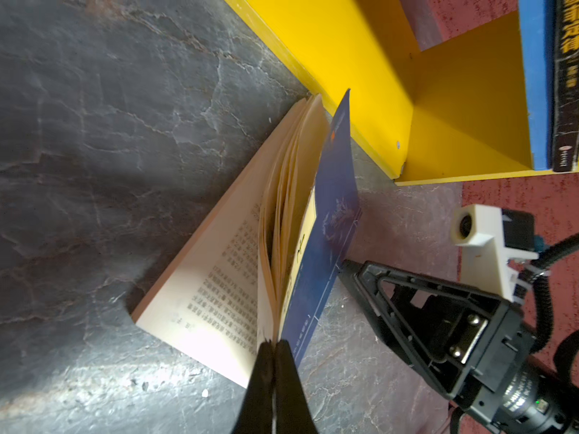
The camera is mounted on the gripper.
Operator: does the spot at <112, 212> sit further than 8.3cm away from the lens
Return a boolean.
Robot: True
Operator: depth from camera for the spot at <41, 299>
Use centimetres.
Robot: 9.6
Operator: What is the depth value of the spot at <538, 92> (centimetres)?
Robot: 17.2
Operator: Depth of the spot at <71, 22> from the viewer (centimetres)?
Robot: 10.3
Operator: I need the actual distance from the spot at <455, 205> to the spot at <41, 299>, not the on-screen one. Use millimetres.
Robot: 686
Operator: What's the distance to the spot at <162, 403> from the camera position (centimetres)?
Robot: 13.2
